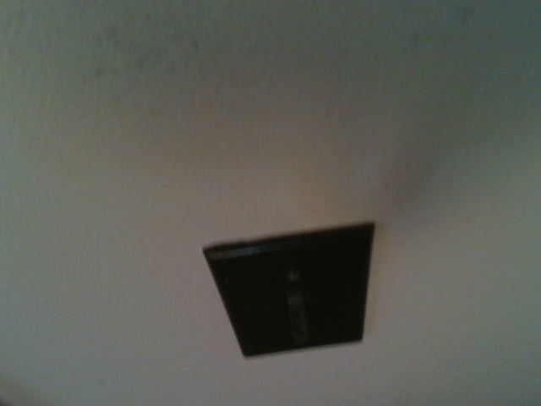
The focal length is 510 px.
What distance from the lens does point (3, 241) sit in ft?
0.540

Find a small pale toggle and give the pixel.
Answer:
[295,300]
